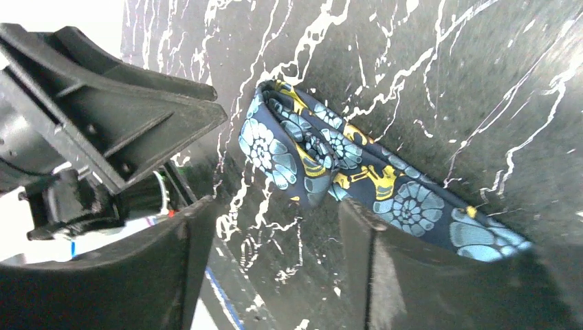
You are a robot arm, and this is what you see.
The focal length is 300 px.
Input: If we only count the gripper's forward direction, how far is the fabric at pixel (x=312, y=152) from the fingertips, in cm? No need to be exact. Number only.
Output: 4
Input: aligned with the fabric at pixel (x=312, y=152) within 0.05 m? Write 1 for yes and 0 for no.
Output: 1
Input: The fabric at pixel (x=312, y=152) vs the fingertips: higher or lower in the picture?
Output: higher
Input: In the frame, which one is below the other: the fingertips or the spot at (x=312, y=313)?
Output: the spot at (x=312, y=313)
